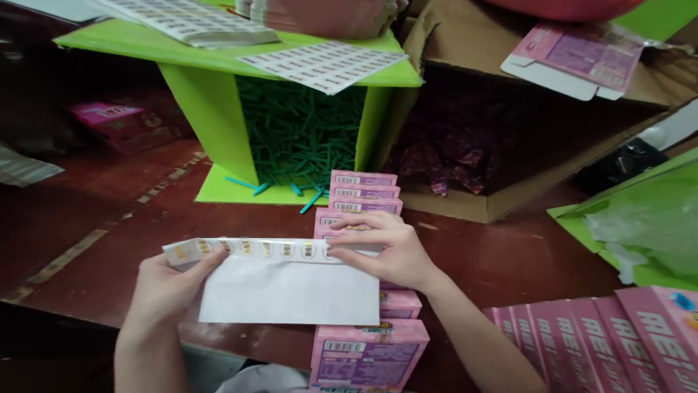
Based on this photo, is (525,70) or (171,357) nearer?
(171,357)

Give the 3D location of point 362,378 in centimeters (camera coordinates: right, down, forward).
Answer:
(1.8, 31.8, 27.8)

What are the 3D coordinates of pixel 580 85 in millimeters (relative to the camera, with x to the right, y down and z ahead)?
(306, -191, 342)

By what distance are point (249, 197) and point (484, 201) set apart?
63.0cm

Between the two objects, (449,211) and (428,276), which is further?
(449,211)

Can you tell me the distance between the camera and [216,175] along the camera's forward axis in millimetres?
643

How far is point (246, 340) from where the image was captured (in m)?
0.362

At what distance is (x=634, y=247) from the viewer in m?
0.607

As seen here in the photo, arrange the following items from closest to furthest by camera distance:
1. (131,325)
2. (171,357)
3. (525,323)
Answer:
(131,325), (171,357), (525,323)

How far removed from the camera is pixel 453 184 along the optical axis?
703 mm

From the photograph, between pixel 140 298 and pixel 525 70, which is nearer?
pixel 140 298

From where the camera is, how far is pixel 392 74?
36.5 centimetres

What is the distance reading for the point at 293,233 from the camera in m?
0.542

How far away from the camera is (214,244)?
0.864ft

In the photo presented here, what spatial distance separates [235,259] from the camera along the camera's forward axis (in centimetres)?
26.0

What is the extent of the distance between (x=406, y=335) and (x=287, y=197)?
0.466 meters

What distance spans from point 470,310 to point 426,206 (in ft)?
1.424

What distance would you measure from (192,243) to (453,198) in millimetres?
615

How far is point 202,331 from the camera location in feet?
1.197

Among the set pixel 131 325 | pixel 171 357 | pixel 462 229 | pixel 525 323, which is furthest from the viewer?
pixel 462 229

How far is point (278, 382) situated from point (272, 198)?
0.481 meters

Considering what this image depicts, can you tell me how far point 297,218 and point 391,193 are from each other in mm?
246

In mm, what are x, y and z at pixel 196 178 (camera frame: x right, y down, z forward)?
(-388, -57, 635)
